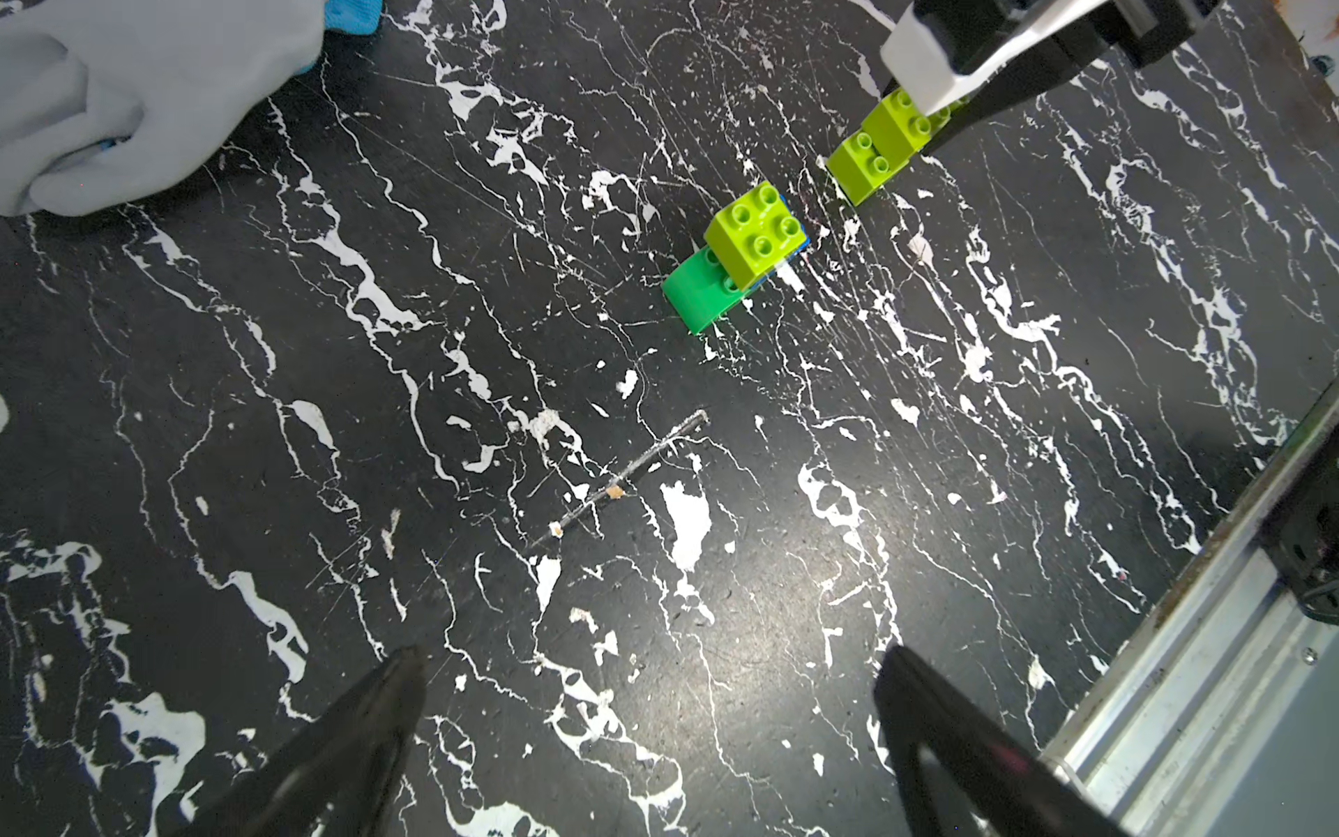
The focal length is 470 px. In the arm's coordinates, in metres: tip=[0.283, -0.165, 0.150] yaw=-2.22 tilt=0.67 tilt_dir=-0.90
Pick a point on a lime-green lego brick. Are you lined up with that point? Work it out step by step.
Lime-green lego brick: at (755, 234)
Spot straight below the gripper: (601, 573)
Error right in the image ≈ 0.061 m
Error up in the image ≈ 0.141 m
Image right, in the arm's axes = (cos(yaw), sin(yaw)) = (cos(-2.22), sin(-2.22)) = (-0.605, -0.797)
Image up, in the arm's axes = (-sin(yaw), cos(yaw)) = (0.797, -0.605)
Move = error right × image right + error up × image up = 0.061 × (-0.605, -0.797) + 0.141 × (0.797, -0.605) = (0.075, -0.134) m
New position = tip + move = (0.283, -0.165) + (0.075, -0.134) = (0.358, -0.299) m
Length of the move = √(0.075² + (-0.134)²) = 0.154 m
Lined up (within 0.02 m)? 0.154 ≥ 0.02, so no
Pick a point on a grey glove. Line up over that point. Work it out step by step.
Grey glove: at (150, 74)
Spot straight below the gripper: (601, 573)
Error right in the image ≈ -0.196 m
Error up in the image ≈ 0.202 m
Image right, in the arm's axes = (cos(yaw), sin(yaw)) = (cos(-2.22), sin(-2.22)) = (-0.605, -0.797)
Image up, in the arm's axes = (-sin(yaw), cos(yaw)) = (0.797, -0.605)
Move = error right × image right + error up × image up = -0.196 × (-0.605, -0.797) + 0.202 × (0.797, -0.605) = (0.280, 0.034) m
New position = tip + move = (0.283, -0.165) + (0.280, 0.034) = (0.563, -0.131) m
Length of the move = √(0.280² + 0.034²) = 0.282 m
Lined up to begin with (within 0.02 m)? 0.282 ≥ 0.02, so no
